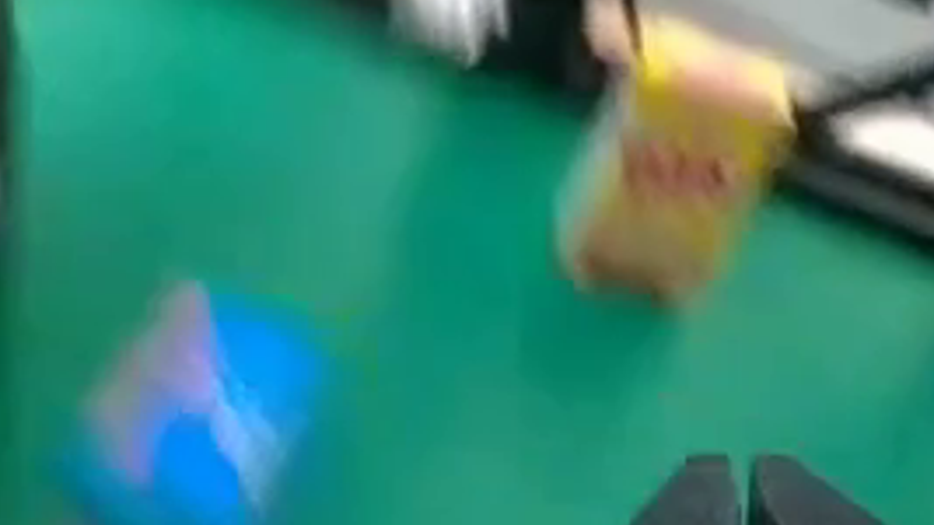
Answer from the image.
End to end, the yellow box spans about one hundred twenty-seven millimetres.
From the image, the width of the yellow box is estimated at eighty-three millimetres.
